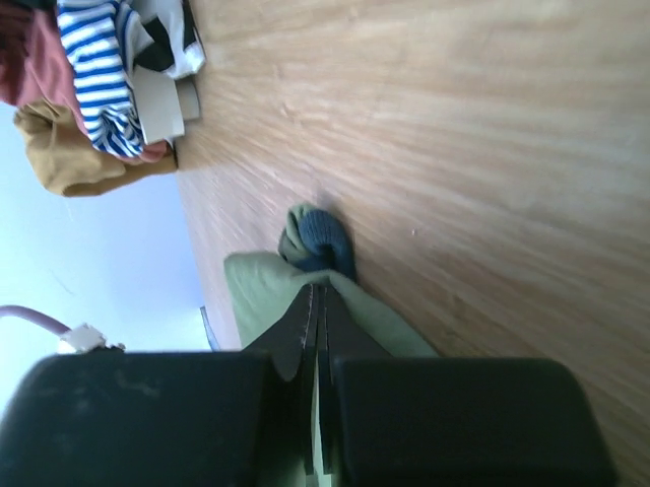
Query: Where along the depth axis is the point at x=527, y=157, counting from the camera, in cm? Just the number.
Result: 7.6
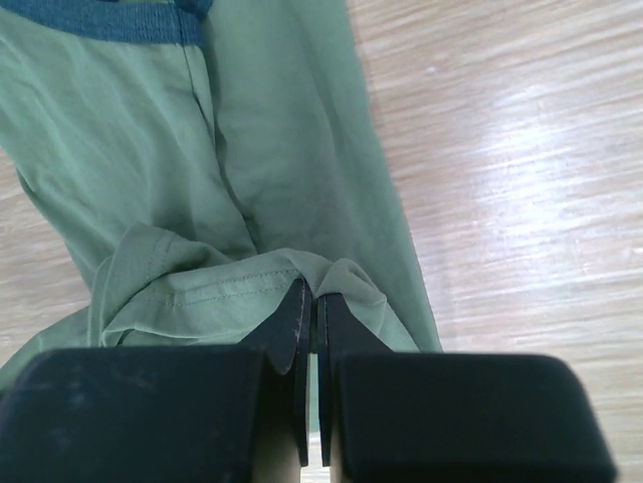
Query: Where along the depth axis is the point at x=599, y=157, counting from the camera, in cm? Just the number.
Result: 18.7
